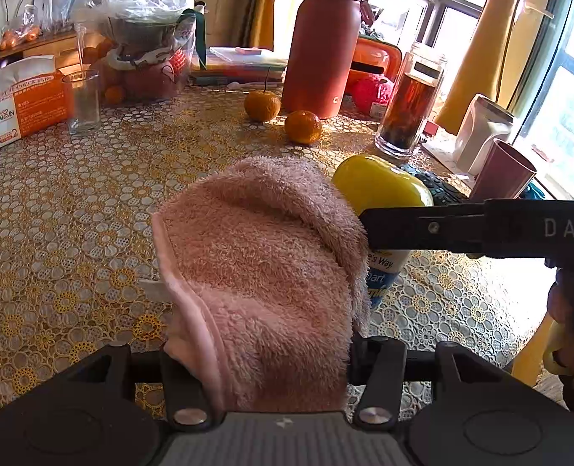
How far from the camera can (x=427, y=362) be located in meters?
0.083

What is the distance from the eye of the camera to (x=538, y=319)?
0.882 feet

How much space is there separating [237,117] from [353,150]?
0.565 ft

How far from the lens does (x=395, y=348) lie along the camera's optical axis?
0.089m

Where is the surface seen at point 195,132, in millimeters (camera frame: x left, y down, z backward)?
(116, -130, -380)

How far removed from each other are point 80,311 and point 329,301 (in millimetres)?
175

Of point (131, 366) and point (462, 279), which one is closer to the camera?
point (131, 366)

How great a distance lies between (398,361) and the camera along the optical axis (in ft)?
0.264

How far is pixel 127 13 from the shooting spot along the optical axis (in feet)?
0.969

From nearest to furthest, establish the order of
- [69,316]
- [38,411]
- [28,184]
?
1. [38,411]
2. [69,316]
3. [28,184]

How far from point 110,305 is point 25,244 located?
0.113m

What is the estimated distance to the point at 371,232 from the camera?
0.135 m

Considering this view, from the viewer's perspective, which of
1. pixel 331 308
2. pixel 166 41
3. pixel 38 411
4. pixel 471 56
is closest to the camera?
pixel 38 411

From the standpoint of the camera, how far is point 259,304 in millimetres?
93

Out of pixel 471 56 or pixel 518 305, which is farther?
pixel 471 56

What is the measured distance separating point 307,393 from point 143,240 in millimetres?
194

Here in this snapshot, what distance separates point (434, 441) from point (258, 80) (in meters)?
0.621

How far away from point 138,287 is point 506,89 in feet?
3.854

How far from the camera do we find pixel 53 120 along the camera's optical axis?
0.336 metres

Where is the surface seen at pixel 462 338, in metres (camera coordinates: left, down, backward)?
(-0.149, 0.088, -0.227)

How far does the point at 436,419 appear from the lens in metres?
0.053

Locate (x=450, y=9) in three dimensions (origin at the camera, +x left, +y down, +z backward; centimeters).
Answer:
(-143.6, -199.7, -197.6)
